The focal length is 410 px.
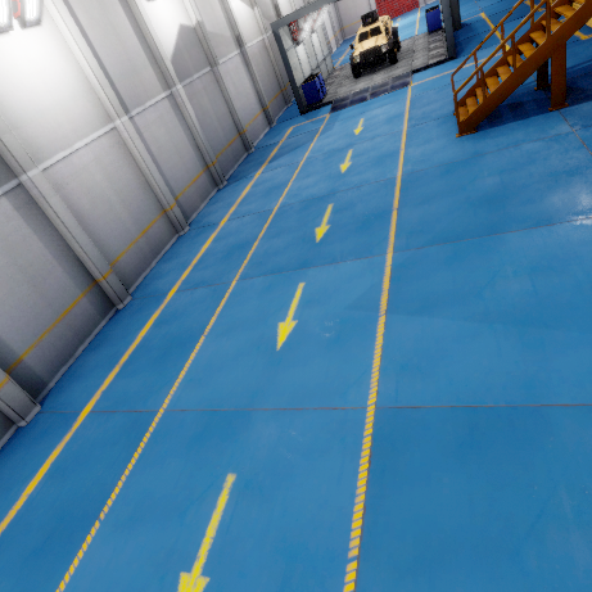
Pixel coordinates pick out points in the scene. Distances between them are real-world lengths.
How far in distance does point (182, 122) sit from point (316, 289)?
10.8 meters

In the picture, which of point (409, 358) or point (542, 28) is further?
point (542, 28)

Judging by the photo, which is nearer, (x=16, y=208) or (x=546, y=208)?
(x=546, y=208)

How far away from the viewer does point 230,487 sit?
5621mm

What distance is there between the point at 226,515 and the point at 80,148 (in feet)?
34.4

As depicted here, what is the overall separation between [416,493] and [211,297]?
6.86m

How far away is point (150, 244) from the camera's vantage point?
13.3 meters

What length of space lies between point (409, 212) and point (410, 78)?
13205mm

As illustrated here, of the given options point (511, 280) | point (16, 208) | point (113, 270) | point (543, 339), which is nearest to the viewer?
point (543, 339)

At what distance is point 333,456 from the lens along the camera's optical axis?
547 centimetres

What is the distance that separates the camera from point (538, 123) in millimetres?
11307

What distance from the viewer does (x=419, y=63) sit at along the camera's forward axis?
21325 millimetres

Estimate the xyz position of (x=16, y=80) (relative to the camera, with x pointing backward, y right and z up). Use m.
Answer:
(-9.73, -6.83, 5.24)

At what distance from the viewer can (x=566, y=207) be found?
8.03m

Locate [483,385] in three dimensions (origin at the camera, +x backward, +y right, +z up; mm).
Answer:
(-5574, 2463, -1197)

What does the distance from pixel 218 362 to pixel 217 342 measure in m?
0.68

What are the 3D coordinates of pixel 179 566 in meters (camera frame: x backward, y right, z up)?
(-4.95, -1.46, -3.37)

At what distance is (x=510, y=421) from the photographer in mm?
5059

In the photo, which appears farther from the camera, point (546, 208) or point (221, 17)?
point (221, 17)

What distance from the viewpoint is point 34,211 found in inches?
381

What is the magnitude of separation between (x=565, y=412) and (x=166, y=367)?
682cm

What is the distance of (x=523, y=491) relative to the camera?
4.41m

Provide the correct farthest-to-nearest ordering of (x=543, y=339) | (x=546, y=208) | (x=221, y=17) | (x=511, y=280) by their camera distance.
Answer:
(x=221, y=17), (x=546, y=208), (x=511, y=280), (x=543, y=339)
